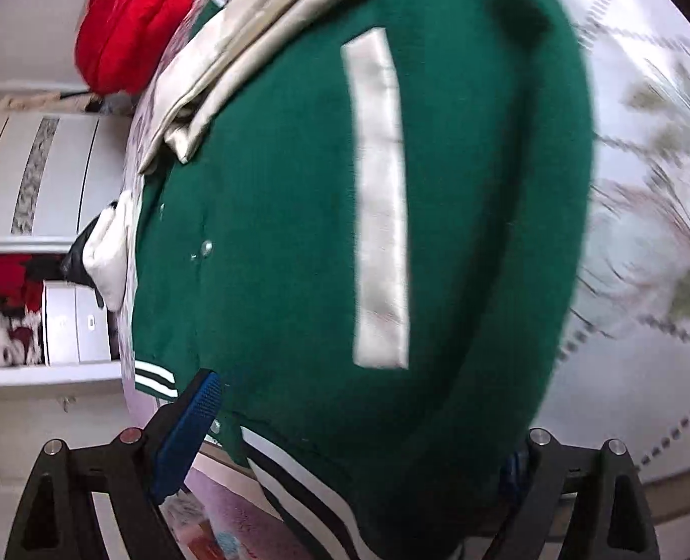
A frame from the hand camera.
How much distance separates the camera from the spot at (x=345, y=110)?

That's 5.7 inches.

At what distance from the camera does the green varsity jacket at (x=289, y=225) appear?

I'd estimate 6.7 inches.

